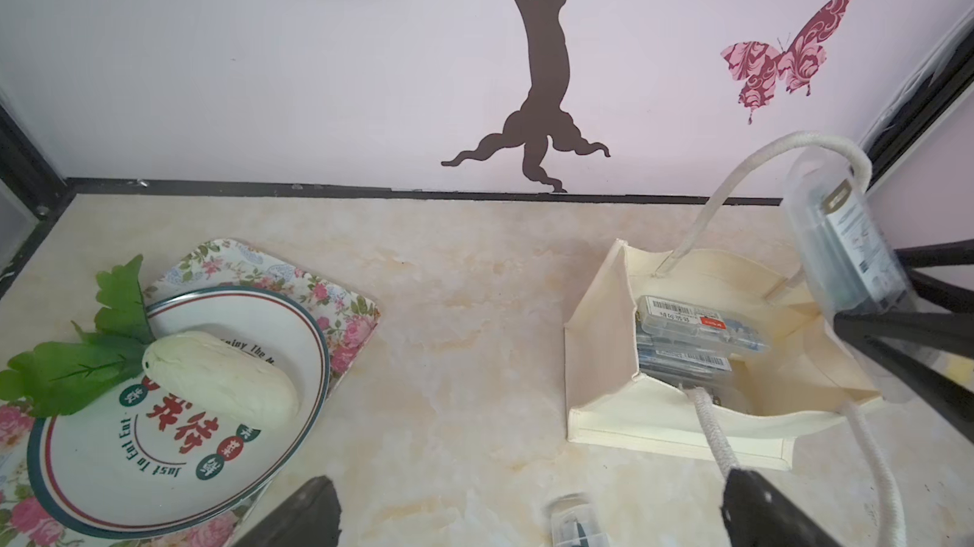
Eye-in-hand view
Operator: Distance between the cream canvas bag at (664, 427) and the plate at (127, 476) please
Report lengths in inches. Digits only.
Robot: 17.0
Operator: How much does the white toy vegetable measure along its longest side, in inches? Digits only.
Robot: 5.0
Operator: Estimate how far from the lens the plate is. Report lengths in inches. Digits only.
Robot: 12.0
